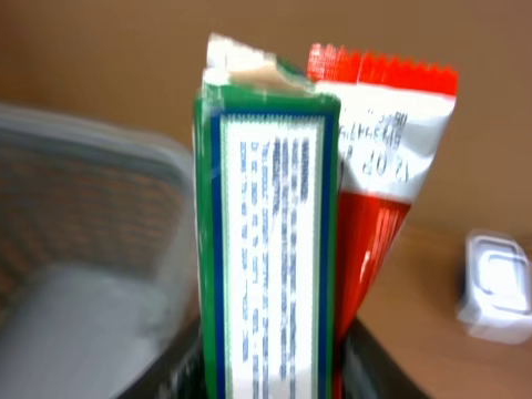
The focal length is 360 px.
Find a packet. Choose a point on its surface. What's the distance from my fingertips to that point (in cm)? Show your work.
Where the fingertips would meet: at (274, 327), depth ≈ 9.5 cm
Packet: at (266, 122), depth ≈ 6.2 cm
Ahead = object depth - fingertip depth = 6.2 - 9.5 = -3.3 cm
Right of the fingertips ≈ -0.1 cm
Down from the fingertips ≈ -4.7 cm
Straight-line distance = √(ahead² + right² + down²) = √((-3.3)² + (-0.1)² + (-4.7)²) = 5.7 cm
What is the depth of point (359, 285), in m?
0.076
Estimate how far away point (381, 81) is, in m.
0.076
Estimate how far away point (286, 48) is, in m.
0.446
